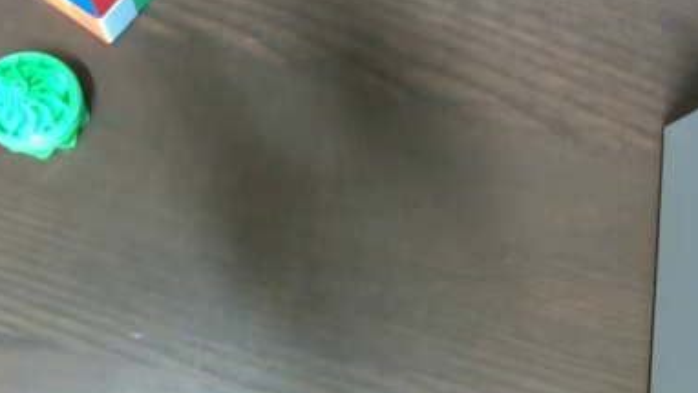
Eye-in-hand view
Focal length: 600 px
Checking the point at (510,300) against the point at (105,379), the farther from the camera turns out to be the point at (510,300).
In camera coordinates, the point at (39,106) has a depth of 29.4 cm.
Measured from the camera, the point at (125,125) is 32.4 cm away.
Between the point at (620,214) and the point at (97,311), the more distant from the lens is the point at (620,214).
